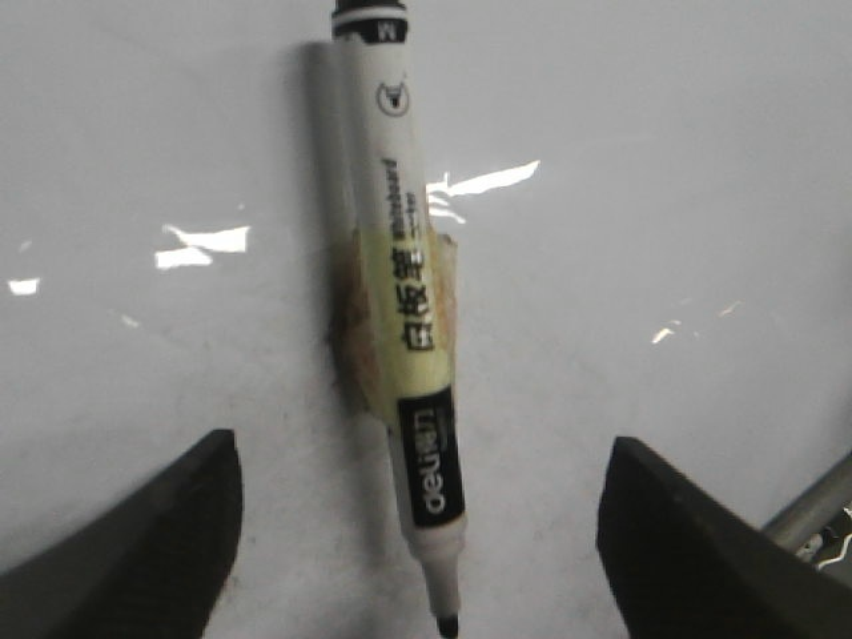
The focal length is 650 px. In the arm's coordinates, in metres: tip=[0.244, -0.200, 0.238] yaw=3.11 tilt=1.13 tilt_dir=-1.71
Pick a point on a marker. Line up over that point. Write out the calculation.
Marker: at (398, 265)
Going straight down, the gripper lands at: (364, 581)
Gap right in the picture: about -0.011 m (measured parallel to the ground, though from here the point appears right of the landing spot)
Gap up in the picture: about 0.033 m
Picture right, in the arm's axes = (cos(yaw), sin(yaw)) = (cos(3.11), sin(3.11)) = (-1.000, 0.032)
Picture up, in the arm's axes = (-sin(yaw), cos(yaw)) = (-0.032, -1.000)
Move = gap right * picture right + gap up * picture up = -0.011 * (-1.000, 0.032) + 0.033 * (-0.032, -1.000) = (0.010, -0.033) m
Target = tip + move = (0.244, -0.200) + (0.010, -0.033) = (0.254, -0.233) m
Length of the move = sqrt(0.010^2 + (-0.033)^2) = 0.034 m
Lined up before the move (within 0.02 m)? 0.034 >= 0.02, so no
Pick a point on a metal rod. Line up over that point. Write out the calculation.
Metal rod: at (812, 511)
Going straight down, the gripper lands at: (364, 581)
Gap right in the picture: about 0.194 m
Gap up in the picture: about 0.068 m
Picture right, in the arm's axes = (cos(yaw), sin(yaw)) = (cos(3.11), sin(3.11)) = (-1.000, 0.032)
Picture up, in the arm's axes = (-sin(yaw), cos(yaw)) = (-0.032, -1.000)
Move = gap right * picture right + gap up * picture up = 0.194 * (-1.000, 0.032) + 0.068 * (-0.032, -1.000) = (-0.196, -0.062) m
Target = tip + move = (0.244, -0.200) + (-0.196, -0.062) = (0.048, -0.262) m
Length of the move = sqrt((-0.196)^2 + (-0.062)^2) = 0.206 m
Lined up before the move (within 0.02 m)? 0.206 >= 0.02, so no
